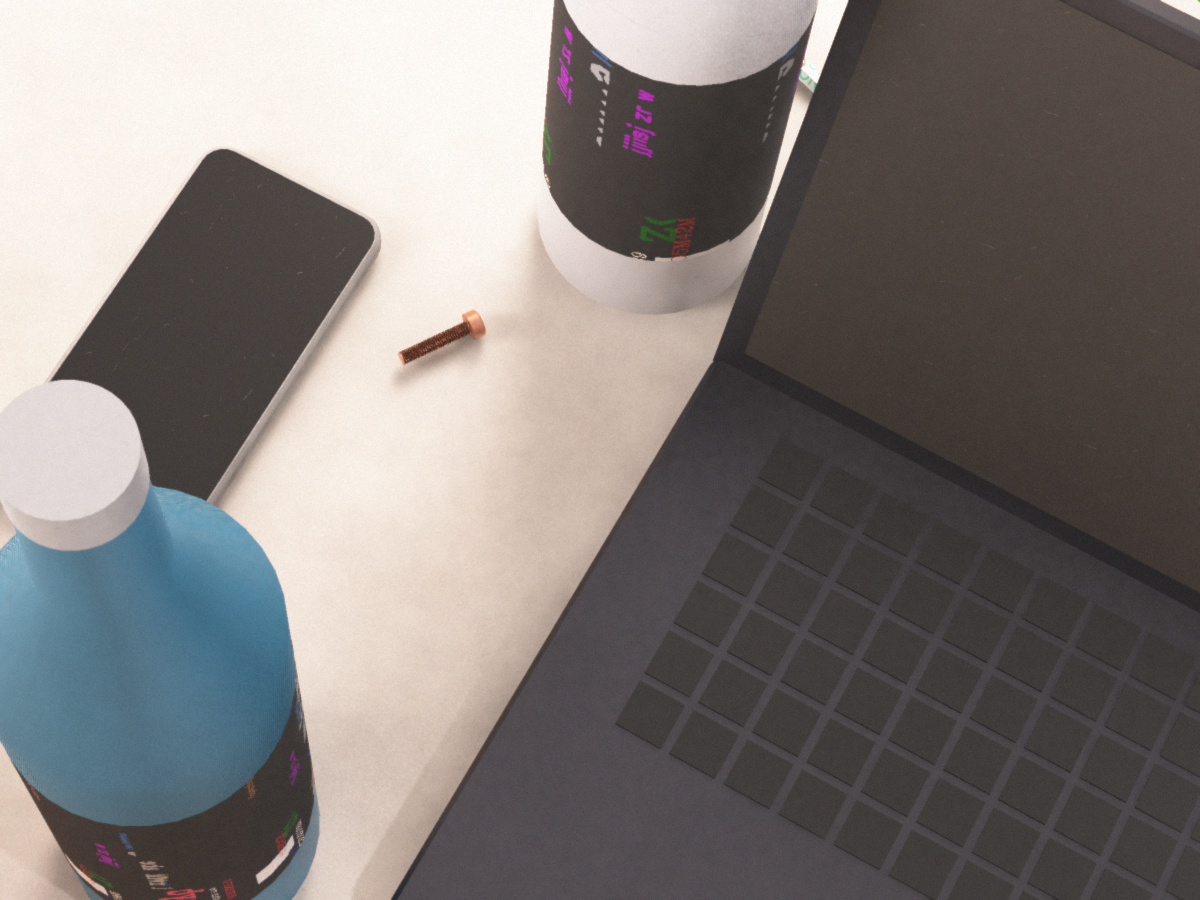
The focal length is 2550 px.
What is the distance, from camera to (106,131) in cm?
87.0

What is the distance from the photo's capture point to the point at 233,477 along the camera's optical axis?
821mm

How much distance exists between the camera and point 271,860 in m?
0.714

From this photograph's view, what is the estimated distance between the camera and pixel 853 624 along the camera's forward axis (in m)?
0.804

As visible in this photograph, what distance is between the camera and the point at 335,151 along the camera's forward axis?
0.872 m

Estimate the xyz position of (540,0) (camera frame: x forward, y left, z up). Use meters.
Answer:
(0.900, 0.021, 0.158)

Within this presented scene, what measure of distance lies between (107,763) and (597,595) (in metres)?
0.245

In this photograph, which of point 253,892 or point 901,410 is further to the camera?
point 901,410

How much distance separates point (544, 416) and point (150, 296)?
135 millimetres

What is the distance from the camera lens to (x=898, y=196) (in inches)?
29.71

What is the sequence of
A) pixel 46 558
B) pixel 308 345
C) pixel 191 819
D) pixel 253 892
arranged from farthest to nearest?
pixel 308 345
pixel 253 892
pixel 191 819
pixel 46 558

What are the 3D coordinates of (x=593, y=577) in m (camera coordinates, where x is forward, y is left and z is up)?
(0.806, 0.002, -0.040)

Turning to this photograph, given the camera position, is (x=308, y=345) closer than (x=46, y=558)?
No

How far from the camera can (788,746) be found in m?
0.788

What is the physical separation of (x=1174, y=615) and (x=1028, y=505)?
5.8 cm

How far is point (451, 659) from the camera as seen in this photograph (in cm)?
80.5

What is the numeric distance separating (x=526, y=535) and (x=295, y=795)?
15.5cm
